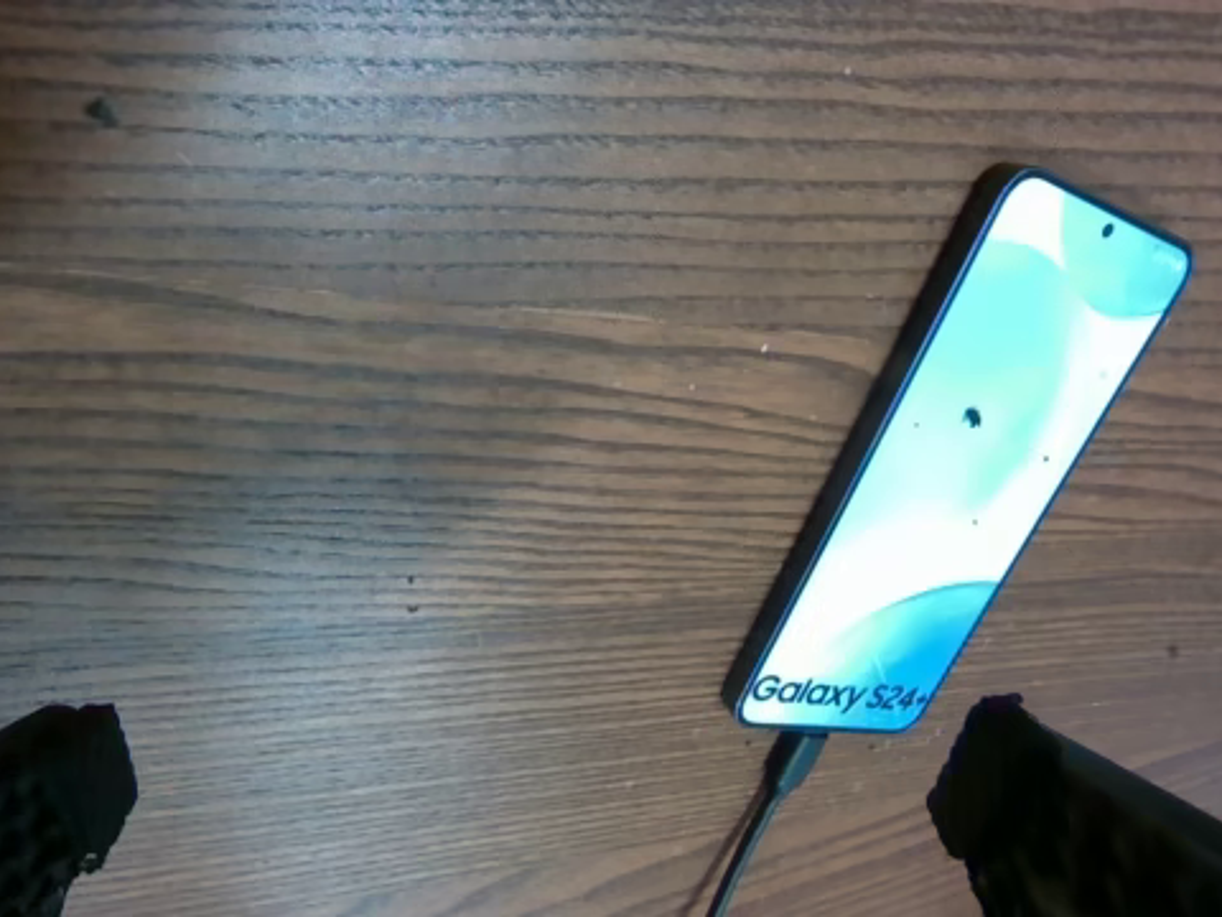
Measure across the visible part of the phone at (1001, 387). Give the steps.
Real size ≈ 15.5 cm
Opposite edges: (830, 729), (1096, 201)
Size in the image = √((1096 − 830)² + (729 − 201)²) = 591 px
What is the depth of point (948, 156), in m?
0.18
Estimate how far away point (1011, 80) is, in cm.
17.9
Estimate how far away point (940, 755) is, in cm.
28.9
